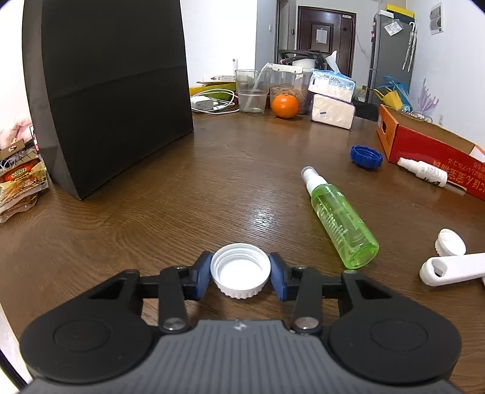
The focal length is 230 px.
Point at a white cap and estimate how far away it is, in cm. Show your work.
Pixel: (239, 267)
Edges: (240, 243), (240, 298)
Apparent size = 298 - 243 = 55 px
True size: about 3.6 cm
Distance = focal length * true size / apparent size = 230 * 3.6 / 55 = 15.1 cm
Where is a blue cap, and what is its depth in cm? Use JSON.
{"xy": [364, 156], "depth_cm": 29.4}
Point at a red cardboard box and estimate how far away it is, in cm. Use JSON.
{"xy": [406, 137], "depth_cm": 29.3}
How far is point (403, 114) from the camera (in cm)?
43.7
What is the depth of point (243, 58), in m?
2.37
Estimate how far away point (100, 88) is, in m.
0.21
